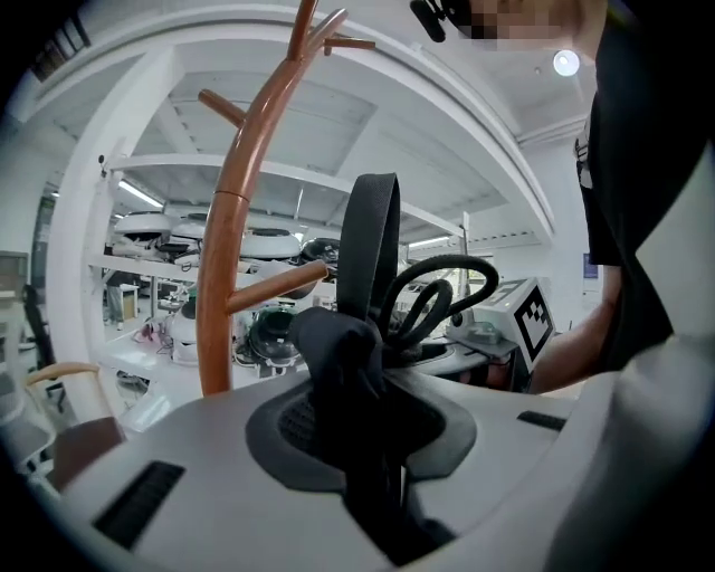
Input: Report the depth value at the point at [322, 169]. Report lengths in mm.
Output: 2099
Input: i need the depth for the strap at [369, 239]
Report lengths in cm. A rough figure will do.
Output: 10
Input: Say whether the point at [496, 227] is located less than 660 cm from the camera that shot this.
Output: Yes.
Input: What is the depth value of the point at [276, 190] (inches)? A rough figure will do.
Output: 28
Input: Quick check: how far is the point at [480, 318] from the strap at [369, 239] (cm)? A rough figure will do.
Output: 16
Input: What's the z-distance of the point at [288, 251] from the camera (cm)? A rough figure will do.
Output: 73
